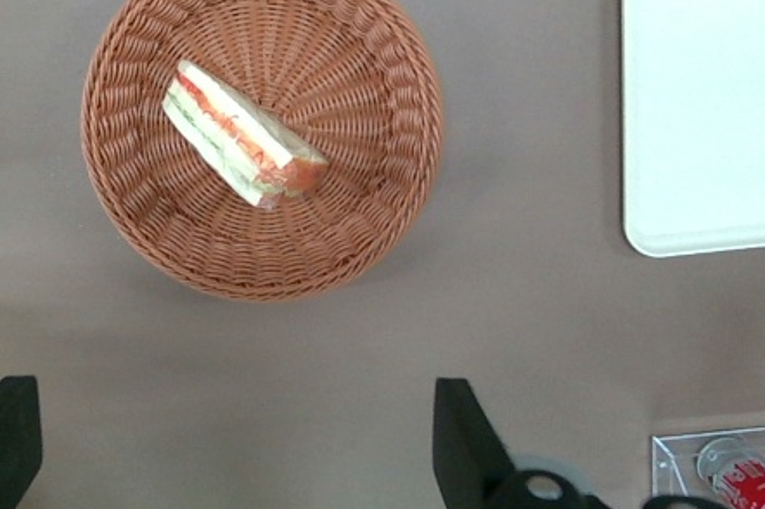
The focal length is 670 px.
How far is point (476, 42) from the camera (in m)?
0.585
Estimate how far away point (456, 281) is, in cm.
62.7
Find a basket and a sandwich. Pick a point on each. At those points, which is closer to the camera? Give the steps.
Basket: pixel (132, 198), depth ≈ 57.4 cm
Sandwich: pixel (239, 134), depth ≈ 49.8 cm
Comparison: 49.8 < 57.4
Closer: sandwich
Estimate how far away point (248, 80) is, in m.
0.577
